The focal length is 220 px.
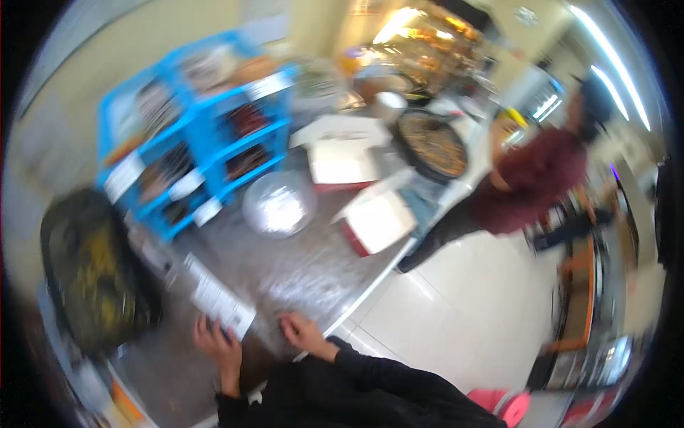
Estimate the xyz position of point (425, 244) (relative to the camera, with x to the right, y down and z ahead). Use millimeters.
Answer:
(513, 185, 1200)

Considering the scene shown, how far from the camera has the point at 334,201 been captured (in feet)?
2.060

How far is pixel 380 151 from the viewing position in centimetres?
69.1

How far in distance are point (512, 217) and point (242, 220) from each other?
1519mm

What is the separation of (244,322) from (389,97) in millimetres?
851

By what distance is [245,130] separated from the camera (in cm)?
43.3

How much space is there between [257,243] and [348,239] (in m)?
0.243

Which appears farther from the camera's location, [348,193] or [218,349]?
[348,193]

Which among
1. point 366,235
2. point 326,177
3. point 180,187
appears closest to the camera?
point 180,187

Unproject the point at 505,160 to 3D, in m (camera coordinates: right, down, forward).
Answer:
(0.588, -0.180, 0.586)

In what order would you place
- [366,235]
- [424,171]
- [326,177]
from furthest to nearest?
1. [424,171]
2. [326,177]
3. [366,235]

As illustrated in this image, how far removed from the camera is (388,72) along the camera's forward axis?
743mm

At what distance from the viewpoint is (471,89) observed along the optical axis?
1217 mm

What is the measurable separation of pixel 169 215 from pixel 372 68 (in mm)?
852

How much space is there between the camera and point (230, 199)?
1.750ft

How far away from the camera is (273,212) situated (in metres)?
0.546

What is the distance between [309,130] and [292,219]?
0.250m

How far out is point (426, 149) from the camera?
0.782 m

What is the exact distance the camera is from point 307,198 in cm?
58.4

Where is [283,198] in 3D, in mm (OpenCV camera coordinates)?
(-140, -36, 560)

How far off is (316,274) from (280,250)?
110 millimetres

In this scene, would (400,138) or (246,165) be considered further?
(400,138)

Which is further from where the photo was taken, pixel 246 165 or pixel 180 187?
pixel 246 165
